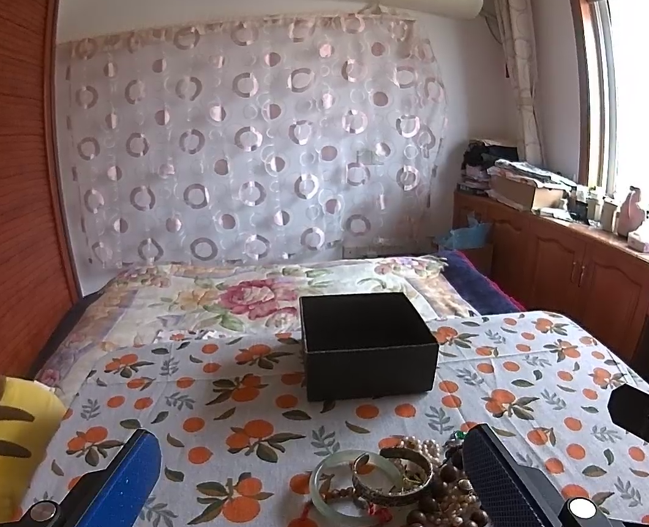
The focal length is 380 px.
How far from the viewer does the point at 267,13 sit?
1.86 m

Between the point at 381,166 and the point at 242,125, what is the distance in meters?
0.85

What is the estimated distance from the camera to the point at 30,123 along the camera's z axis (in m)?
0.88

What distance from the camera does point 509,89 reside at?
6.801 ft

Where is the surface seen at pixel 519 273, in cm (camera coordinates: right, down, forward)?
(101.3, 1.9, 177.9)

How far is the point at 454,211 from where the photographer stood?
7.837ft

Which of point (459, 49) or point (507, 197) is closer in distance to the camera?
point (507, 197)

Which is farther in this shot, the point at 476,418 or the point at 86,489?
the point at 476,418

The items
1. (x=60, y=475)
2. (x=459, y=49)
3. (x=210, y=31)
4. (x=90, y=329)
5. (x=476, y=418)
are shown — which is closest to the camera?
(x=60, y=475)

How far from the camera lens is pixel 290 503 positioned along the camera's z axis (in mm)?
231

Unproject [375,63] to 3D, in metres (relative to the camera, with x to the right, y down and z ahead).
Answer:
(0.309, -1.217, 2.037)

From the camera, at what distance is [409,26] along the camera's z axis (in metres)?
1.99

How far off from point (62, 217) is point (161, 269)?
1.531 feet

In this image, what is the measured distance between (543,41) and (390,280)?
1.88m

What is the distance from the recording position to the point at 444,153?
2284 mm

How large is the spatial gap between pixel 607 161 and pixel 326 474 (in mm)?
2241

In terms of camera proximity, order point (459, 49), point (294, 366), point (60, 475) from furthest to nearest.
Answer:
1. point (459, 49)
2. point (294, 366)
3. point (60, 475)

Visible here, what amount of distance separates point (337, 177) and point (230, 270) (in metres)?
1.02

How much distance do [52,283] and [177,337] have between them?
1.715 feet

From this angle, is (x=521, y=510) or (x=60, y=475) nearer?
(x=521, y=510)

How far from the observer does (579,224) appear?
1.52 metres

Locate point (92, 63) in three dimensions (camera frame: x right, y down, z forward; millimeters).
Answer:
(-1330, -1257, 1701)

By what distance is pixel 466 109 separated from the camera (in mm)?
2222
